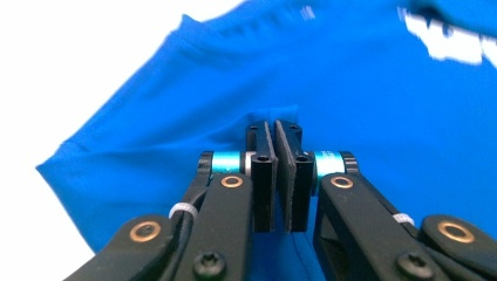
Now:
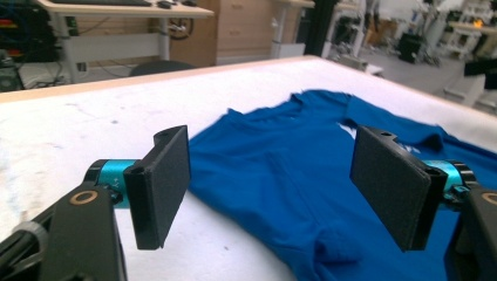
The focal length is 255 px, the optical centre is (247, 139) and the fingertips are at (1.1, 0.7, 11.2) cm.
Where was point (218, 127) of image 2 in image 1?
[160, 62]
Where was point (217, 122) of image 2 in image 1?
[158, 52]
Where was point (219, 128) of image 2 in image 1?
[162, 65]
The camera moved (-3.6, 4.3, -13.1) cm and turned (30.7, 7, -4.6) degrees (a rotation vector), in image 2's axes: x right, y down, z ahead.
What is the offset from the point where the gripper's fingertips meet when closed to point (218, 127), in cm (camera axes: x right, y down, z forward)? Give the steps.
Same point in image 1: (160, 62)
Lens distortion: small
Without the rotation = (160, 62) rotated by (-30.7, -7, 4.6) degrees = (126, 193)
Shift in x = 126 − 218 = -92 px
Pixels from centre = 126 − 247 = -121 px
Depth = (focal length × move right − pixels from centre × move ahead) / shift = (255 × (-3.6) − (-121) × (-13.1)) / (-92) = (-918 − 1585.1) / (-92) = -2503.1 / (-92) = 27.2 cm
Right of the camera = (x − centre x) × depth / focal length = (218 − 247) × 27.2 / 255 = -3.1 cm
Down from the camera = (y − centre y) × depth / focal length = (127 − 139) × 27.2 / 255 = -1.3 cm
Offset = (right, down, depth) − fingertips = (-3.1, -1.3, 27.2) − (1.1, 0.7, 11.2) = (-4.2, -2.0, 16.0) cm
Would closing now pinch that exact spot? no
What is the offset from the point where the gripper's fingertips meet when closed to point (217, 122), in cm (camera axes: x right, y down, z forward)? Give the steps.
Same point in image 1: (158, 52)
Lens distortion: small
Without the rotation = (158, 52) rotated by (-30.7, -7, 4.6) degrees = (127, 184)
Shift in x = 127 − 217 = -90 px
Pixels from centre = 127 − 247 = -120 px
Depth = (focal length × move right − pixels from centre × move ahead) / shift = (255 × (-3.6) − (-120) × (-13.1)) / (-90) = (-918 − 1572) / (-90) = -2490 / (-90) = 27.7 cm
Right of the camera = (x − centre x) × depth / focal length = (217 − 247) × 27.7 / 255 = -3.3 cm
Down from the camera = (y − centre y) × depth / focal length = (122 − 139) × 27.7 / 255 = -1.8 cm
Offset = (right, down, depth) − fingertips = (-3.3, -1.8, 27.7) − (1.1, 0.7, 11.2) = (-4.4, -2.5, 16.5) cm
Would closing now pinch that exact spot? no
